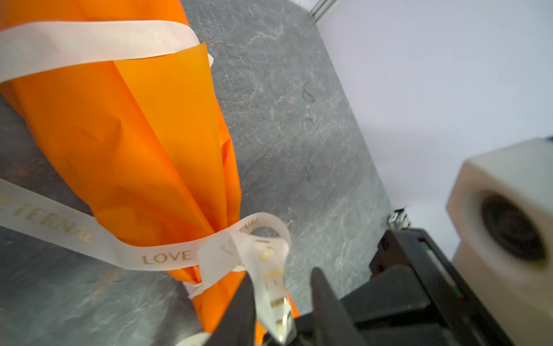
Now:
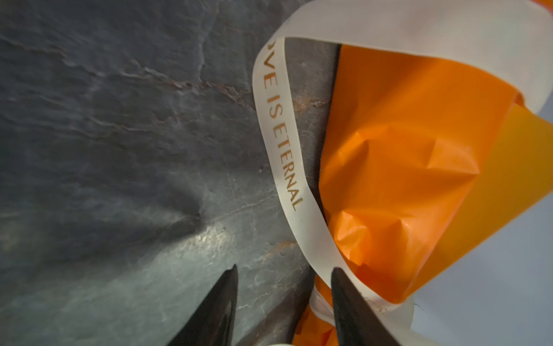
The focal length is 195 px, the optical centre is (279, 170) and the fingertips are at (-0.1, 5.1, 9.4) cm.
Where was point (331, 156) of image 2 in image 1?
[68, 182]
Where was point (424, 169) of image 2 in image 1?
[102, 143]
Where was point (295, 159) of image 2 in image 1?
[53, 209]
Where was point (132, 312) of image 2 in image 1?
out of view
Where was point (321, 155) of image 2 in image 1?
[70, 187]
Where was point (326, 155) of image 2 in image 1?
[68, 184]
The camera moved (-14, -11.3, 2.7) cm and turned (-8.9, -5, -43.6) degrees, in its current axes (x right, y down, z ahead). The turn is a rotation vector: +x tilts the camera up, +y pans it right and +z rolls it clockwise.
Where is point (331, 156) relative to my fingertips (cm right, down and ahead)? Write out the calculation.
In image 1: (68, 182)
Lens distortion: small
Without the rotation = (68, 182) rotated by (8.9, 5, 43.6) degrees = (148, 14)
Disparity in x = 148 - 331 = -183 px
Pixels from centre = 148 - 279 = -131 px
Depth = (focal length × move right - pixels from centre × move ahead) / disparity = (195 × (-14) - (-131) × 2.7) / (-183) = (-2730 - (-353.7)) / (-183) = -2376.3 / (-183) = 13.0 cm
Right of the camera = (x - centre x) × depth / focal length = (331 - 279) × 13.0 / 195 = 3.5 cm
Down from the camera = (y - centre y) × depth / focal length = (156 - 170) × 13.0 / 195 = -0.9 cm
Offset = (right, down, depth) - fingertips = (3.5, -0.9, 13.0) - (-0.1, 5.1, 9.4) = (3.6, -6.0, 3.6) cm
Would closing now pinch that exact spot? no
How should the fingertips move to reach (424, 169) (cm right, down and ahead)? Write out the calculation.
In image 1: (102, 143)
Lens distortion: small
Without the rotation = (102, 143) rotated by (8.9, 5, 43.6) degrees = (194, 4)
Disparity in x = 194 - 424 = -230 px
Pixels from centre = 194 - 279 = -85 px
Depth = (focal length × move right - pixels from centre × move ahead) / disparity = (195 × (-14) - (-85) × 2.7) / (-230) = (-2730 - (-229.5)) / (-230) = -2500.5 / (-230) = 10.9 cm
Right of the camera = (x - centre x) × depth / focal length = (424 - 279) × 10.9 / 195 = 8.1 cm
Down from the camera = (y - centre y) × depth / focal length = (169 - 170) × 10.9 / 195 = -0.1 cm
Offset = (right, down, depth) - fingertips = (8.1, -0.1, 10.9) - (-0.1, 5.1, 9.4) = (8.2, -5.2, 1.5) cm
Would closing now pinch that exact spot? no
